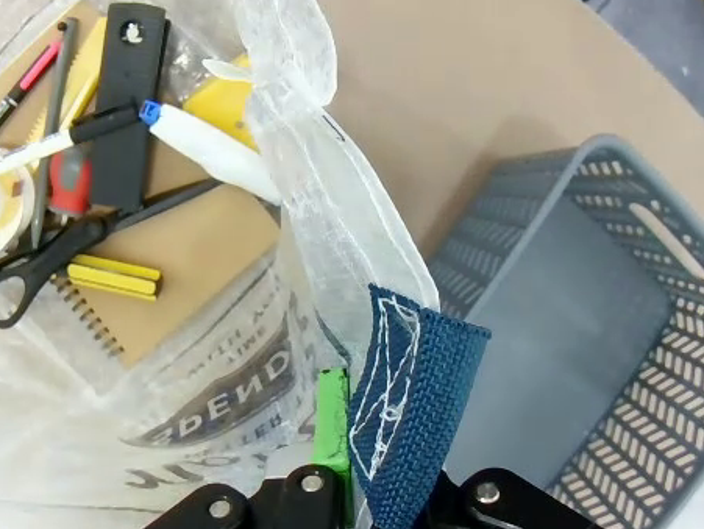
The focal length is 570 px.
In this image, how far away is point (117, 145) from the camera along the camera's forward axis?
0.226m

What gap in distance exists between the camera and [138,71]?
0.221m

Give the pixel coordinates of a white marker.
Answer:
[16,158]

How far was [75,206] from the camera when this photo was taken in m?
0.231

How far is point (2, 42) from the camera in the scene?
0.785ft

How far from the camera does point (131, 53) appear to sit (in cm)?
22.0

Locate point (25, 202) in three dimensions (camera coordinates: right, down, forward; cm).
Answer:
(-14.6, -2.9, 22.6)

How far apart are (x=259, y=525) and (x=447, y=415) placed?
0.039 m

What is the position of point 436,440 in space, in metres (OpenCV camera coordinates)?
(0.015, 0.031, 0.097)

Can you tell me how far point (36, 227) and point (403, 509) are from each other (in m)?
0.215

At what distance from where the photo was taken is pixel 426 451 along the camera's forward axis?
0.096m

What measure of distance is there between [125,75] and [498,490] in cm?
21.3

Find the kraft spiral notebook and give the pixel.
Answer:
(209, 259)

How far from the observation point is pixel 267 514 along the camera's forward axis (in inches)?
3.87

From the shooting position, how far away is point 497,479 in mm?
100
